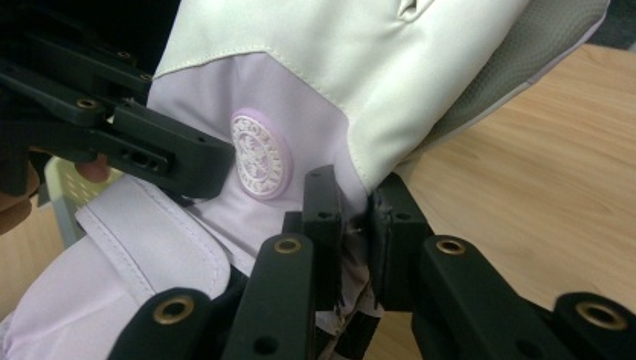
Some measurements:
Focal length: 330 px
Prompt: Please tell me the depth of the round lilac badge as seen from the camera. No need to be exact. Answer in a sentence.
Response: In camera coordinates, the round lilac badge has a depth of 96mm.

